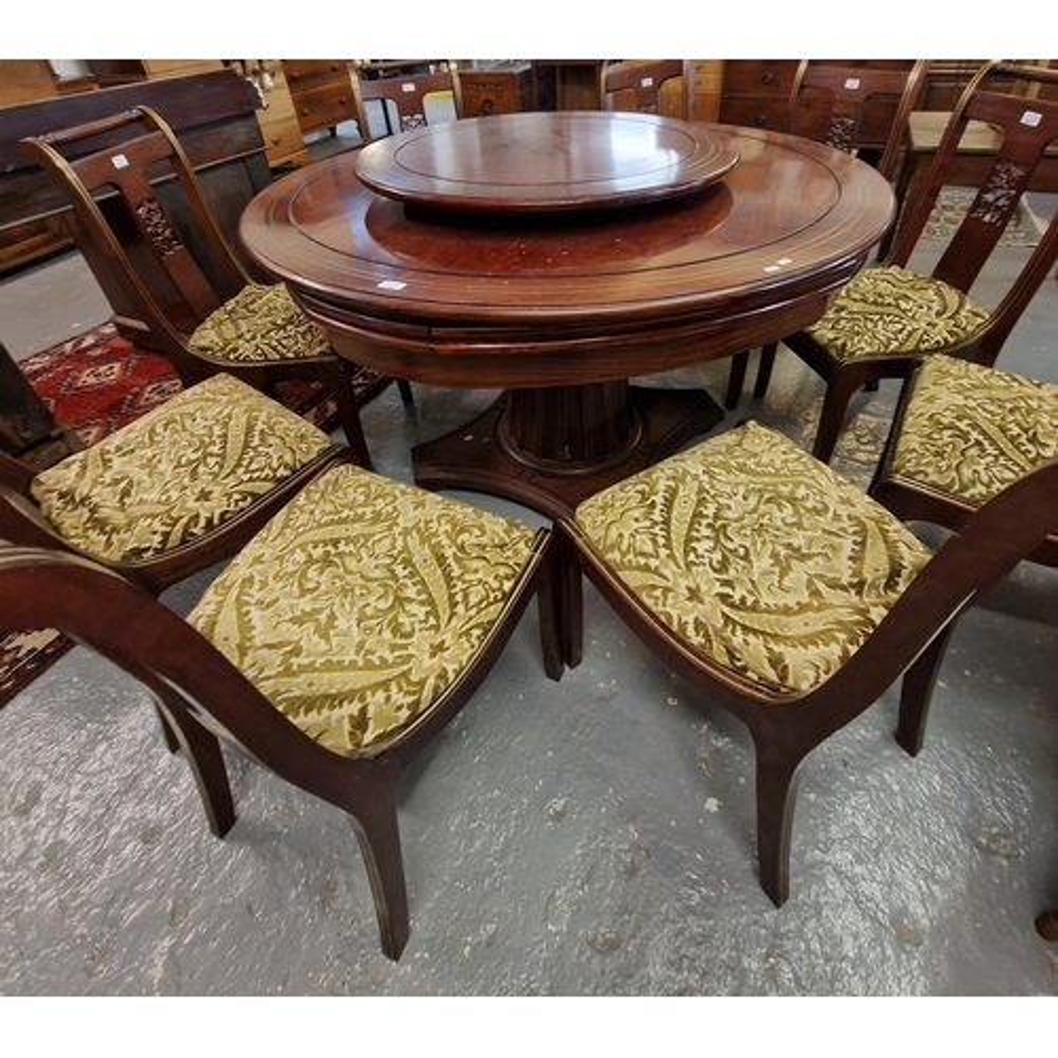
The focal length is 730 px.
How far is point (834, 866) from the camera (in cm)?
111.1
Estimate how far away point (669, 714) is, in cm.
130.7
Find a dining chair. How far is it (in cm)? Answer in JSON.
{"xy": [180, 263], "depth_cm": 161.0}
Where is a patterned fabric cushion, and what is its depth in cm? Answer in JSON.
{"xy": [758, 553], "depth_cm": 101.1}
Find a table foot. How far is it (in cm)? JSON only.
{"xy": [557, 479], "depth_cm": 171.2}
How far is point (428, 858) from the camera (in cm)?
115.2
